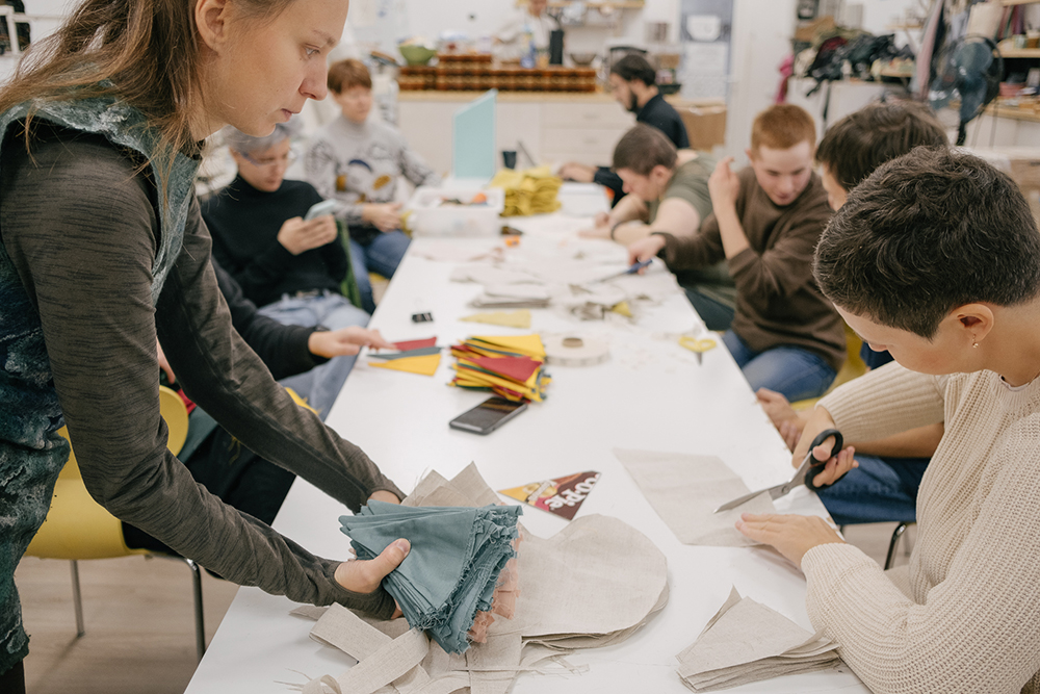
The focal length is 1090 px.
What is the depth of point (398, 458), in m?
1.724
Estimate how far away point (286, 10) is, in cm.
120.7
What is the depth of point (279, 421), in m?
1.502
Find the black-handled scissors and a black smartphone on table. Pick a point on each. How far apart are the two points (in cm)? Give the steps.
Black-handled scissors: pixel (800, 473), depth ≈ 164.0 cm
Black smartphone on table: pixel (488, 415), depth ≈ 186.0 cm
Offset across the image ≈ 48.0 cm
Depth offset = 186.0 - 164.0 = 22.0 cm
Distance = sqrt(offset across the image^2 + depth offset^2) = sqrt(48.0^2 + 22.0^2) = 52.8 cm
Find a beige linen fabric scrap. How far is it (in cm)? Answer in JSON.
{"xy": [693, 494], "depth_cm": 163.4}
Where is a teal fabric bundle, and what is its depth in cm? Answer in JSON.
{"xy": [439, 561], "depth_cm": 133.8}
